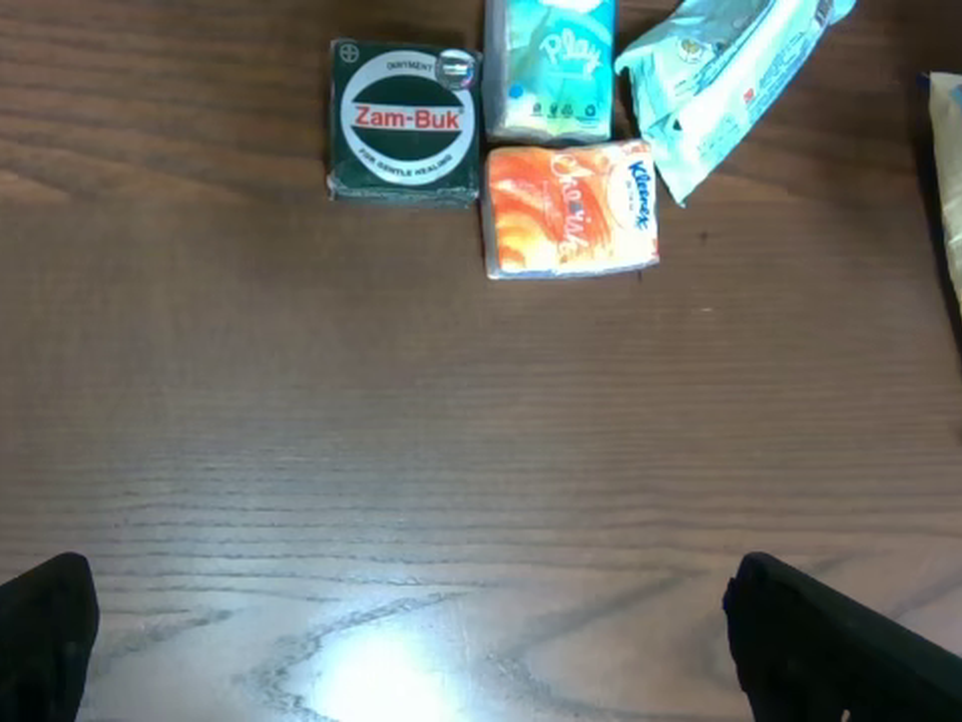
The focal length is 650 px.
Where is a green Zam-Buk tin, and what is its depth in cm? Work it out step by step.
Position in the image: (405, 97)
Edges: (404, 45), (404, 203)
Apparent span = 203 - 45 = 158 px
Physical span ≈ 6.5 cm
Distance from the camera = focal length × physical span / apparent span = 650 × 6.5 / 158 = 26.7 cm
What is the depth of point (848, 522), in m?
0.327
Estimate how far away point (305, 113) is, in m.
0.288
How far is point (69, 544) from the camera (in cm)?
28.0
